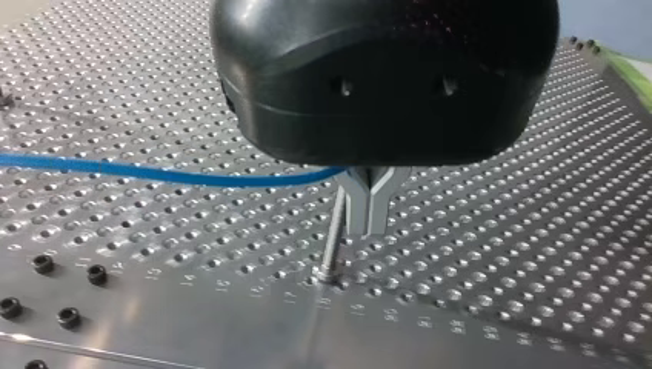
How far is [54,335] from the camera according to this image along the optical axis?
23.1 cm

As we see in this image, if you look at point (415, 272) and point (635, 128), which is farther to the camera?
point (635, 128)

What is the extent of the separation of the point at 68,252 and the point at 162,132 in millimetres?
140

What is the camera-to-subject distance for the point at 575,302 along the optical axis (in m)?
0.310

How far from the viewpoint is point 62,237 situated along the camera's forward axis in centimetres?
28.1

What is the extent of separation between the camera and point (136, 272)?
0.884ft

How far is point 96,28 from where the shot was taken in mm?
521

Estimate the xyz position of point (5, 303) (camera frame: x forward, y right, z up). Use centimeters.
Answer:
(23.8, -16.5, -5.5)

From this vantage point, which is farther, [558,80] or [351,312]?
[558,80]

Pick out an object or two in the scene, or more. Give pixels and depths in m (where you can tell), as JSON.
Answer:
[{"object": "thin post", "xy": [334, 231], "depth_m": 0.270}, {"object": "blue cable", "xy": [154, 174]}]

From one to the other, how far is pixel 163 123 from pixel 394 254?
224 millimetres

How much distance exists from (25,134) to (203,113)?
0.137 meters

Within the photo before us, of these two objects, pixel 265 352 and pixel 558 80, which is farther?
pixel 558 80

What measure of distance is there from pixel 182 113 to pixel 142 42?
0.155 metres

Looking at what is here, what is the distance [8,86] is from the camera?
0.401 metres

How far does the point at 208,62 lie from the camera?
0.500 meters

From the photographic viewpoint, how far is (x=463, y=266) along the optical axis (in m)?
0.318

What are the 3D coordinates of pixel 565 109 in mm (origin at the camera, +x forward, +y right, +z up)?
(565, 283, 102)
